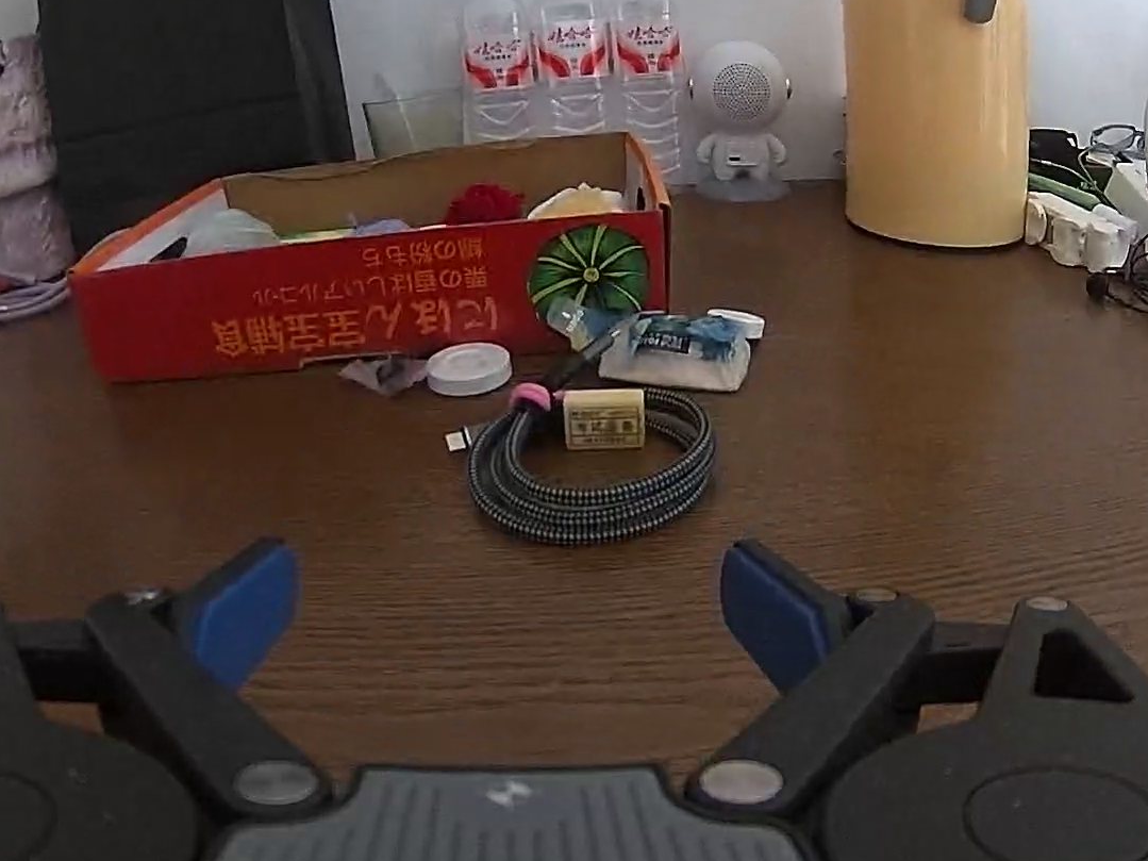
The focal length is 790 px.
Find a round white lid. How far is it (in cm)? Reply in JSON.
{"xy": [465, 370], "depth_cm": 36.9}
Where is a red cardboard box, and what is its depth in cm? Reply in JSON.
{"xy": [423, 290], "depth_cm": 38.4}
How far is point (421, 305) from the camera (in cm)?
38.8
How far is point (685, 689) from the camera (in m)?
0.199
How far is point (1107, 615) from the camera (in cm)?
18.5
